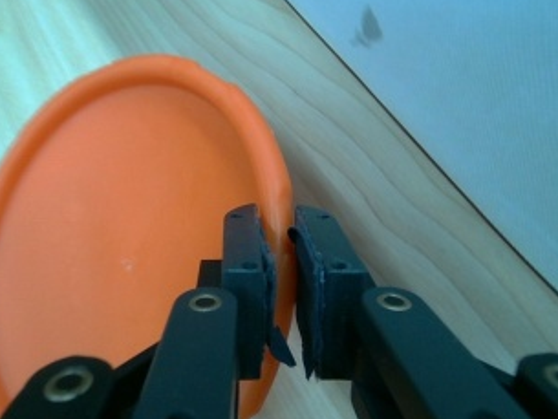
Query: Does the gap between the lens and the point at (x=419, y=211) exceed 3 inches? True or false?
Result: true
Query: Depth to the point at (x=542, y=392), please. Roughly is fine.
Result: The camera is 2 inches from the point at (x=542, y=392).
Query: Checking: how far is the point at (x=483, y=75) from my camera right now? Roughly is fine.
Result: Somewhere near 5 inches.
